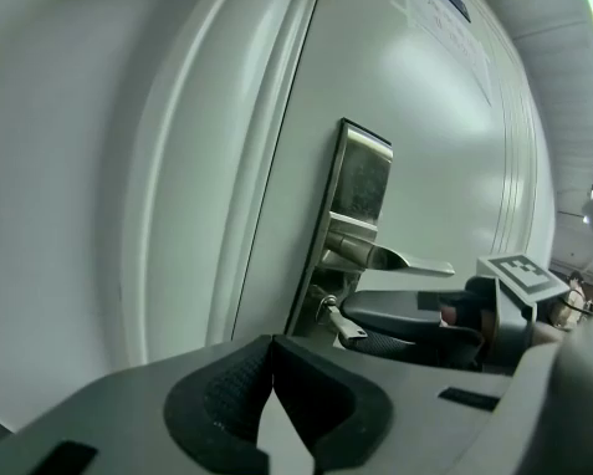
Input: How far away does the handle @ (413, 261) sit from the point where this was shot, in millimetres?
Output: 156
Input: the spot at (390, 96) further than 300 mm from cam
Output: no
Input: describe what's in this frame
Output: A wide-angle view of a pale door with a metal lever handle and a key in its lock, with dark gripper fingers in the foreground and another gripper with a square tag at the right.
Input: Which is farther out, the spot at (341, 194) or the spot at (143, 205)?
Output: spot at (341, 194)
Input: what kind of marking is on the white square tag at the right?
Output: It has a blocky grey and white pattern, like a fiducial marker.
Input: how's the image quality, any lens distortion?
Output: Strong fisheye distortion, a bit soft
